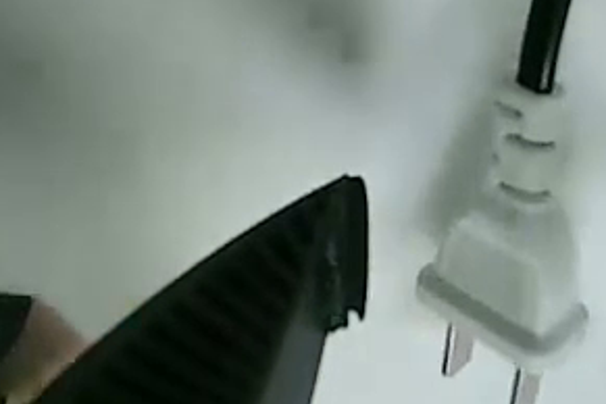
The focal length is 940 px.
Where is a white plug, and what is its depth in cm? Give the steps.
Location: (502, 282)
Edges: (431, 262), (576, 246)
Size in the image = sqrt((576 - 431)**2 + (262 - 246)**2) = 146 px
True size ~ 2.1 cm
Depth = focal length * true size / size in the image = 940 * 2.1 / 146 = 13.5 cm
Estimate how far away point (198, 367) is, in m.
0.093
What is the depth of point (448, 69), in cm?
13.2
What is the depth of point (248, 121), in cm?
13.8
